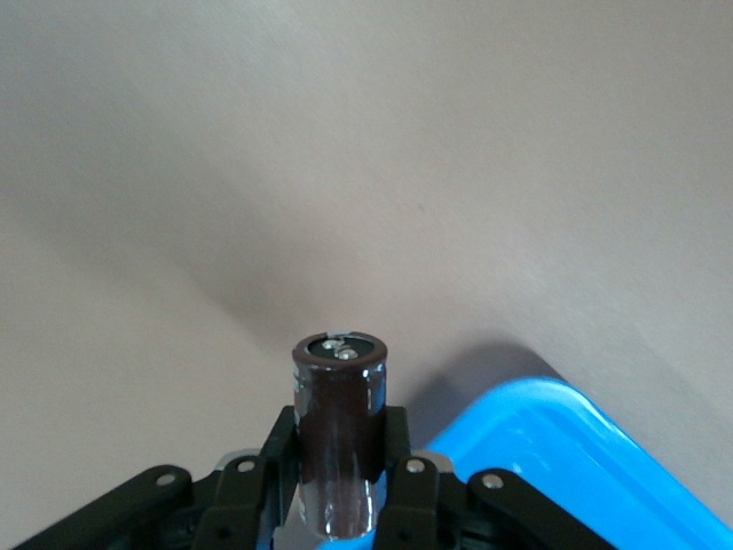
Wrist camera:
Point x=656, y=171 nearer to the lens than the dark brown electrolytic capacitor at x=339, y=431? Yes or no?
no
